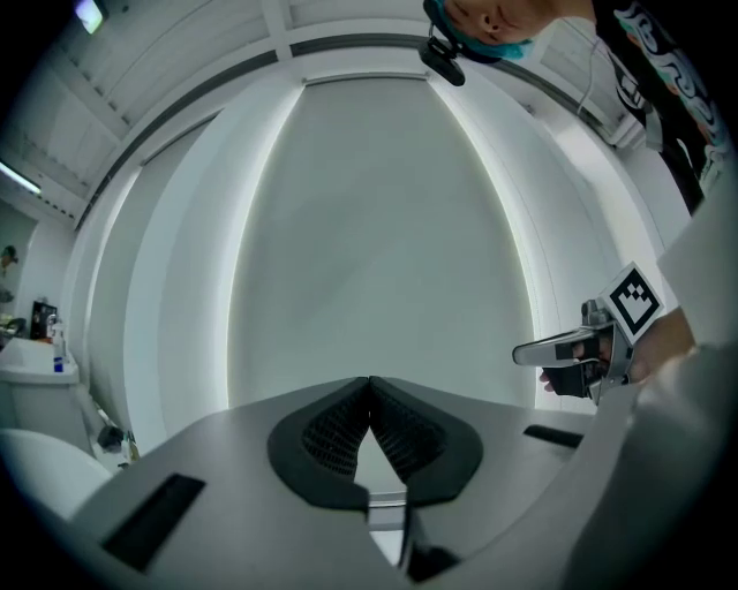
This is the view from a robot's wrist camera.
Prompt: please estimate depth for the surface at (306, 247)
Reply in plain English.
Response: It's roughly 16.4 inches from the lens.

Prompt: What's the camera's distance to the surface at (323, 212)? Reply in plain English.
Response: Its depth is about 17.2 inches.

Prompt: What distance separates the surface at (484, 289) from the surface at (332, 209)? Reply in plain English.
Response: About 17.6 inches.

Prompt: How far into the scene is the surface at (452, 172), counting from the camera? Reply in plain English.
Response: 18.2 inches from the camera.

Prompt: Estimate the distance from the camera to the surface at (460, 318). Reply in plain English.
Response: Close to 14.7 inches.

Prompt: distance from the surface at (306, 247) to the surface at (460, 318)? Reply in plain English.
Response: Looks like 16.2 inches.

